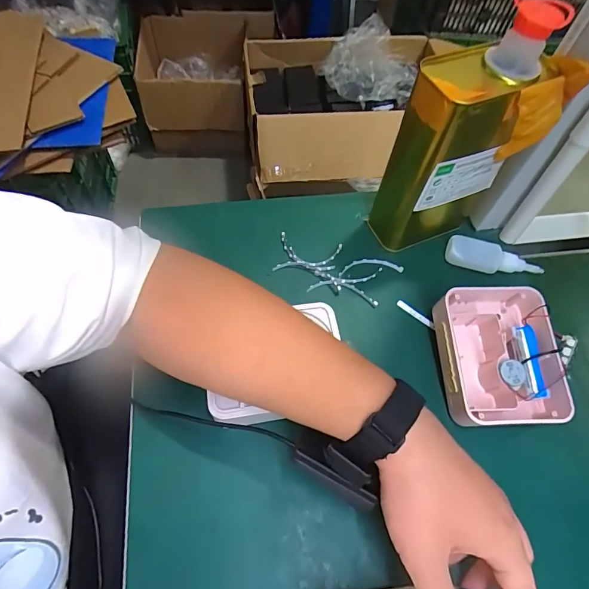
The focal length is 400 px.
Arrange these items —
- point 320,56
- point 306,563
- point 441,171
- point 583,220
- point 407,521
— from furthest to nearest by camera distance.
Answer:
point 320,56
point 583,220
point 441,171
point 306,563
point 407,521

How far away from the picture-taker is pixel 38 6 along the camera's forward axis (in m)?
1.180

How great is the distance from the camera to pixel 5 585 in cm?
31.0

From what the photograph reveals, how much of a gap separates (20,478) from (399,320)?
0.366 metres

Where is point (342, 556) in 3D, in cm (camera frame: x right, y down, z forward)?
(3.9, 21.4, 33.5)

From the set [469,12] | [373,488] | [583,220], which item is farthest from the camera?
[469,12]

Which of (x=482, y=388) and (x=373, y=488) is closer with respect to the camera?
(x=373, y=488)

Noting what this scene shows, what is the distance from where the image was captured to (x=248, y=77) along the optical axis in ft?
3.820

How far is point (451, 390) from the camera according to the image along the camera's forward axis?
37.6 cm

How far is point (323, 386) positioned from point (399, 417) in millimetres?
54

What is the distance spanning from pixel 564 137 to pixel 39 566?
0.583 meters

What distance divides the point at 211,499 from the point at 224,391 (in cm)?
11.1

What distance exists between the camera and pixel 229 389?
308 mm

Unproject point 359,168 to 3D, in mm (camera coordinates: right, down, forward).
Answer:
(231, -443, 1404)

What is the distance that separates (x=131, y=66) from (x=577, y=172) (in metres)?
1.695

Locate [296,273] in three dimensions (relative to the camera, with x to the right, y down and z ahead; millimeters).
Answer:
(3, -24, 460)

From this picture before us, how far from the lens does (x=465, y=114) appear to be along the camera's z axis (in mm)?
316

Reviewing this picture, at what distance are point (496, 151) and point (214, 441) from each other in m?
0.374

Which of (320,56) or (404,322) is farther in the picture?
(320,56)

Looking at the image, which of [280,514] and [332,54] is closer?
[280,514]

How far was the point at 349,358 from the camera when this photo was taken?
0.291 m

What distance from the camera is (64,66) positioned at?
102.8cm

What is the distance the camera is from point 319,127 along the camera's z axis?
1178 millimetres
